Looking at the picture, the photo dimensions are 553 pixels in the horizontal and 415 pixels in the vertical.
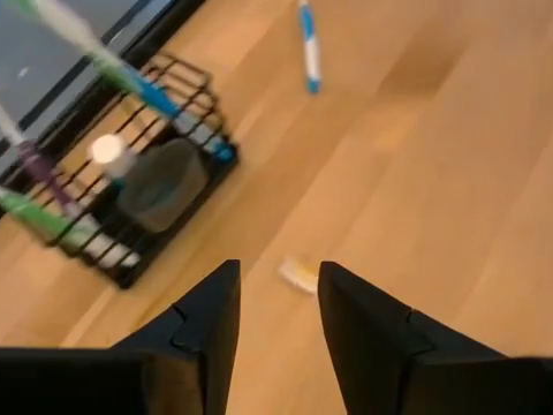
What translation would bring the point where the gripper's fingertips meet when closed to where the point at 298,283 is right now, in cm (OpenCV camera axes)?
(1.6, 3.6, 17.1)

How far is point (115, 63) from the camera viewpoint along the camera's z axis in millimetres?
222

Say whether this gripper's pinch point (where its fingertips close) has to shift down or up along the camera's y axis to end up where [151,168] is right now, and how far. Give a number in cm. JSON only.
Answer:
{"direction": "up", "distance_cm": 4.5}

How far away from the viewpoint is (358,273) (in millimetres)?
286

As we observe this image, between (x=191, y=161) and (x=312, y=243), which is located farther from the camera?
(x=312, y=243)

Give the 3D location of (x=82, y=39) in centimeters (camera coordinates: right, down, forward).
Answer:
(-11.2, -9.7, 20.5)

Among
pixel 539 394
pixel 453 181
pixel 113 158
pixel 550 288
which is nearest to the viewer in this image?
pixel 539 394

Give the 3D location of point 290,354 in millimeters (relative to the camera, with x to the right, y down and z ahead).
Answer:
(10, 105, 266)

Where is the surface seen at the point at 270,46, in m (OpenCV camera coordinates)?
(-0.008, -0.172, 0.400)

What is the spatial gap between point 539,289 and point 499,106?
158 mm

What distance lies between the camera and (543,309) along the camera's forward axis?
263 millimetres

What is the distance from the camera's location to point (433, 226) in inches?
11.65

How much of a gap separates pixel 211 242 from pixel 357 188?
0.130 metres

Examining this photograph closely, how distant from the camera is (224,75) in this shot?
39.0 cm

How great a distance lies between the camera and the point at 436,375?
5.4 centimetres

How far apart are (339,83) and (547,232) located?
0.210m

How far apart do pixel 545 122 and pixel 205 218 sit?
0.292 metres

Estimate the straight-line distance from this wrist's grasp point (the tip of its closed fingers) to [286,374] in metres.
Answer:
0.179

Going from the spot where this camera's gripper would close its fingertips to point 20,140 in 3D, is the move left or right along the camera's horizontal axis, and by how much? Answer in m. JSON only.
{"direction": "left", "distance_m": 0.170}

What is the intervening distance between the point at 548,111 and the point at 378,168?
0.148 m

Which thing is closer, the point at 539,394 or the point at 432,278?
the point at 539,394

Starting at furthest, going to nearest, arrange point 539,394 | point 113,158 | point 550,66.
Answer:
point 550,66 > point 113,158 > point 539,394

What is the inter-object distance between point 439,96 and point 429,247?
0.146 metres

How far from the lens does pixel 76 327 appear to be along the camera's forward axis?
0.289 meters

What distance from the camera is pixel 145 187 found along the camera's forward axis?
0.234 m

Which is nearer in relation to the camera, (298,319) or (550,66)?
(298,319)

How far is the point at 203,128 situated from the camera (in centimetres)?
29.3
